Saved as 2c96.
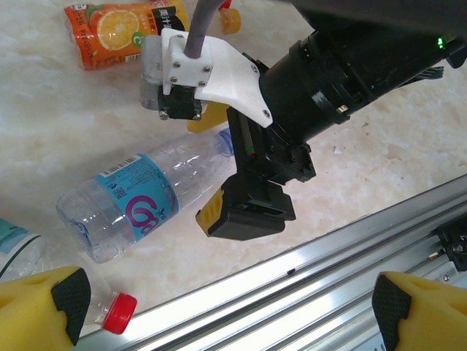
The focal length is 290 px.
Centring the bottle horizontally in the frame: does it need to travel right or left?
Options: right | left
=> right
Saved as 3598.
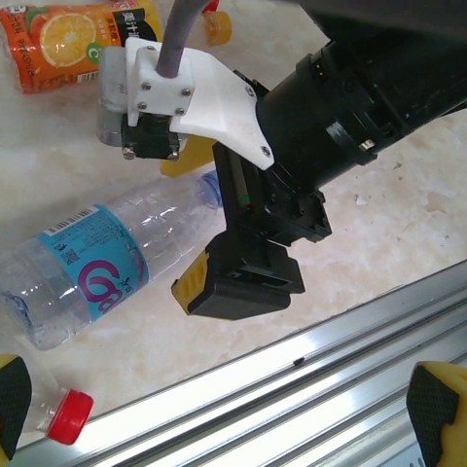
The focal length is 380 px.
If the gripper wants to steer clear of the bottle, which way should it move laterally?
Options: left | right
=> right
